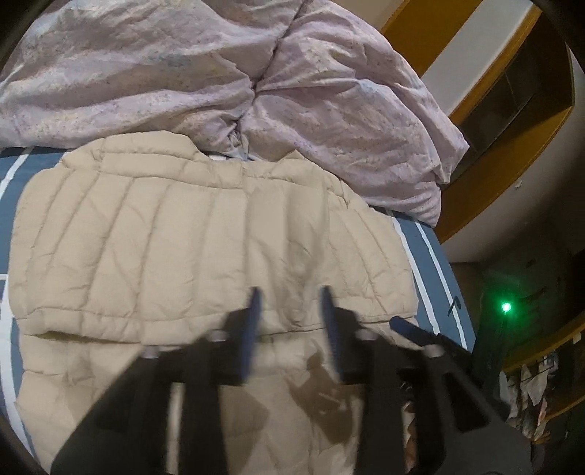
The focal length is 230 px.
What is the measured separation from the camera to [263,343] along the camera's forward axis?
188 mm

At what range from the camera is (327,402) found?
0.162m

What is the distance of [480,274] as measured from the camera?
2808 mm

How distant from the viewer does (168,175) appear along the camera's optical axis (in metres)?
0.231

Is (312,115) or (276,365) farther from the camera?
(312,115)

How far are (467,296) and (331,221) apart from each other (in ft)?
9.589

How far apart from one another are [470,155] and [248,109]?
1.558m

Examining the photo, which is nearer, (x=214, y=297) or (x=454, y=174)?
(x=214, y=297)

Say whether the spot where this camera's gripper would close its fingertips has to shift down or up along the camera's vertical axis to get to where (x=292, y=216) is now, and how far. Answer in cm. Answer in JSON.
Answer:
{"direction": "up", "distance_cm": 6.4}

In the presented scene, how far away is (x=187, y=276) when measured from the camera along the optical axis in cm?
19.4

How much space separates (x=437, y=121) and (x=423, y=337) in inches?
17.46

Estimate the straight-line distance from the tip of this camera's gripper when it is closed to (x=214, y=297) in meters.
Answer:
0.099

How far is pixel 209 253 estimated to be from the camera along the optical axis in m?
0.221

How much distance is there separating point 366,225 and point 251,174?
0.196 m

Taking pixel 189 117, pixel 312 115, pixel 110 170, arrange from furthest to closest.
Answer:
pixel 312 115, pixel 189 117, pixel 110 170

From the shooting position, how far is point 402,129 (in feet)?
1.114

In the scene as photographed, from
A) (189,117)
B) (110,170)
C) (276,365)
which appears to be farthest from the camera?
(189,117)

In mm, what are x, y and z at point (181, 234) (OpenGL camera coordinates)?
(-114, 4, -215)

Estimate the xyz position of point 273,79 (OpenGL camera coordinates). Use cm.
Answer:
(-3.0, 25.9, -30.1)

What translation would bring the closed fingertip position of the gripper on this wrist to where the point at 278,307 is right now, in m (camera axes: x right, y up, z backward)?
(-0.013, -0.036, -0.093)

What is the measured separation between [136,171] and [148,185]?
1.14 inches

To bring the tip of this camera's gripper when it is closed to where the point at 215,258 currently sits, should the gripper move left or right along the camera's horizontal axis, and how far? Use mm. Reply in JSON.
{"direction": "left", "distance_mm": 78}

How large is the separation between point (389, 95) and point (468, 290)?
3030 mm

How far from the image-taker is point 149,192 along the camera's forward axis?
0.211 meters

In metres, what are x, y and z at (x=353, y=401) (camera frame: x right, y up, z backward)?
(0.060, -0.159, -0.170)

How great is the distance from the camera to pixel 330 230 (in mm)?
307

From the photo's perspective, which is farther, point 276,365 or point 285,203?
point 285,203
